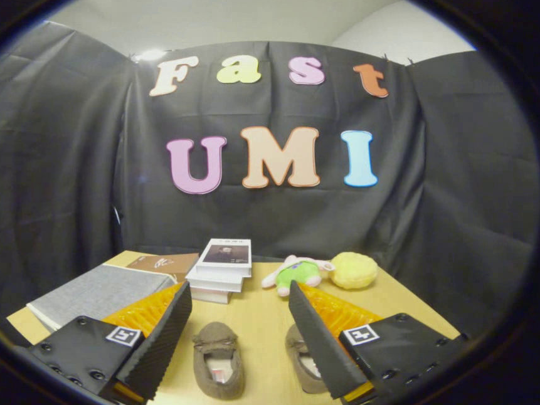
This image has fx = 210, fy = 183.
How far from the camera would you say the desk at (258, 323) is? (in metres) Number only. 0.43
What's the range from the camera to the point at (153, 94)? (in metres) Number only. 0.90
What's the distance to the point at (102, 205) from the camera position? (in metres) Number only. 0.80
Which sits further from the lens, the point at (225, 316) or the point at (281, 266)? point at (281, 266)
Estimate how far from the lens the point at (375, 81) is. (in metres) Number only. 0.88
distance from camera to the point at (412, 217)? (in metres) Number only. 0.91
